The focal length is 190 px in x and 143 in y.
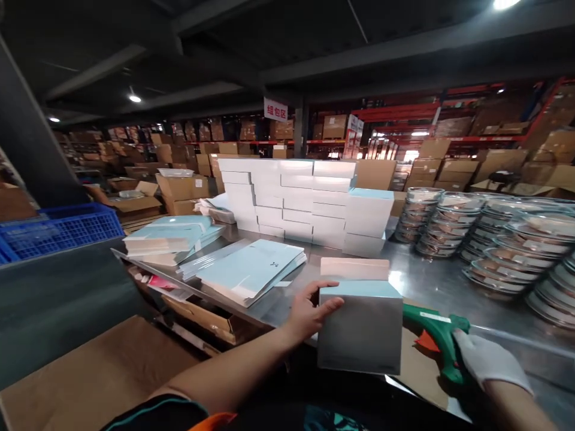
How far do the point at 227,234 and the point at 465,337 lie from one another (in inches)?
42.70

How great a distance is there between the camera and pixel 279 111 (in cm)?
473.0

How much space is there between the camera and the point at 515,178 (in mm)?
1854

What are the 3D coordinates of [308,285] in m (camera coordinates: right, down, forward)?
(0.041, 0.175, 0.352)

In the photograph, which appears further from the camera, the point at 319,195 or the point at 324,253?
the point at 324,253

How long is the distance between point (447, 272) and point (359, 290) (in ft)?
2.023

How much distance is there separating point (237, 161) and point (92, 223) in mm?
2516

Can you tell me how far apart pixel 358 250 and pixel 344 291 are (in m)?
0.449

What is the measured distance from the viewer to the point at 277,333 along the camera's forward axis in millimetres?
318

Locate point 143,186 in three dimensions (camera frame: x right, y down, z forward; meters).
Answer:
(-2.269, -0.604, 3.095)

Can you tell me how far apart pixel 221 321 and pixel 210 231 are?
51.3 centimetres

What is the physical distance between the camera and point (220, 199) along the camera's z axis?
121.2 centimetres

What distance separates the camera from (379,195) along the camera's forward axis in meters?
0.642

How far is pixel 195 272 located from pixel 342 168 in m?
0.664

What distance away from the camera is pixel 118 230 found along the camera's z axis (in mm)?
2533

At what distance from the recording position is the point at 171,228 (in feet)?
2.446

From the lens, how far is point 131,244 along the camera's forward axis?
2.238ft

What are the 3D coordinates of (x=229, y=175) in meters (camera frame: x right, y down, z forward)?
(-0.255, -0.234, 0.856)

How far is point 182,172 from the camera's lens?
292.2cm
